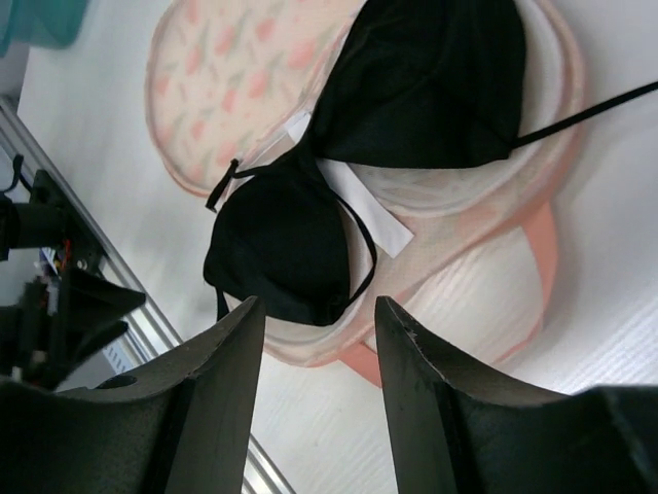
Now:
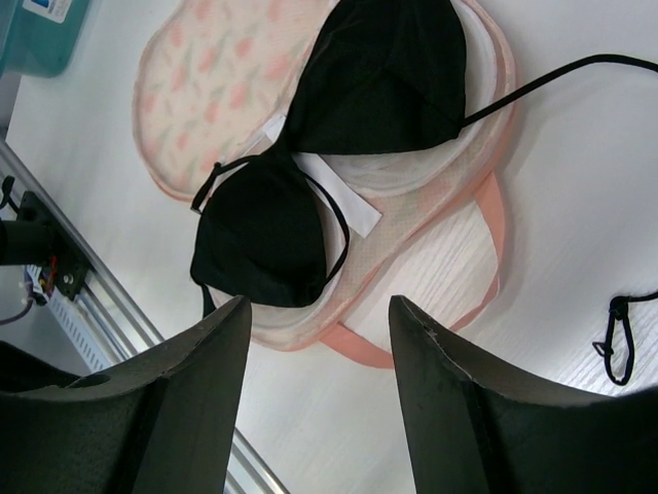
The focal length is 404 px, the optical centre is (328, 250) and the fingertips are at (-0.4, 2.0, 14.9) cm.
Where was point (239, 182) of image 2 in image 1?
[256, 188]
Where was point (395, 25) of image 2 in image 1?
[445, 25]
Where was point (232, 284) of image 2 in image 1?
[248, 296]
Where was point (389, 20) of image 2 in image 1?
[438, 17]
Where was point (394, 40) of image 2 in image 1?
[443, 44]
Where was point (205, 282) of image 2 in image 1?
[219, 287]
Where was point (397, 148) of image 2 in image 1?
[436, 165]
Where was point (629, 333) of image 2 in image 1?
out of view
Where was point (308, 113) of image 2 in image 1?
[337, 117]
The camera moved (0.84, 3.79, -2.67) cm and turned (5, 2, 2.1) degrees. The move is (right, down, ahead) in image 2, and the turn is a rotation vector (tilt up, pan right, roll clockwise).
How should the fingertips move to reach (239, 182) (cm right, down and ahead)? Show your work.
In image 1: (256, 188)
Lens distortion: small
With the camera's turn undone = (256, 188) rotated by (-5, -2, -2.1) degrees = (241, 226)
Shift in y = 226 - 182 = 44 px
Pixels from centre = 226 - 250 = -24 px
Depth = (focal length * move down - pixels from centre * move ahead) / shift = (404 * 3.79 - (-24) * (-2.67)) / 44 = (1531.16 - 64.08) / 44 = 1467.08 / 44 = 33.3 cm
Right of the camera = (x - centre x) * depth / focal length = (239 - 328) * 33.3 / 404 = -7.3 cm
Down from the camera = (y - centre y) * depth / focal length = (182 - 250) * 33.3 / 404 = -5.6 cm
From the fingertips = (right, down, depth) - fingertips = (-7.3, -5.6, 33.3) - (-0.4, 2.0, 14.9) = (-6.9, -7.6, 18.4) cm
Between the fingers? no
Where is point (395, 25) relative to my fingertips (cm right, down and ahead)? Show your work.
In image 1: (445, 25)
Lens distortion: small
With the camera's turn undone = (445, 25) rotated by (-5, -2, -2.1) degrees = (418, 67)
Shift in y = 67 - 25 = 42 px
Pixels from centre = 67 - 250 = -183 px
Depth = (focal length * move down - pixels from centre * move ahead) / shift = (404 * 3.79 - (-183) * (-2.67)) / 42 = (1531.16 - 488.61) / 42 = 1042.55 / 42 = 24.8 cm
Right of the camera ≈ 4.1 cm
Down from the camera ≈ -14.0 cm
From the fingertips = (right, down, depth) - fingertips = (4.1, -14.0, 24.8) - (-0.4, 2.0, 14.9) = (4.5, -16.0, 9.9) cm
Between the fingers? no
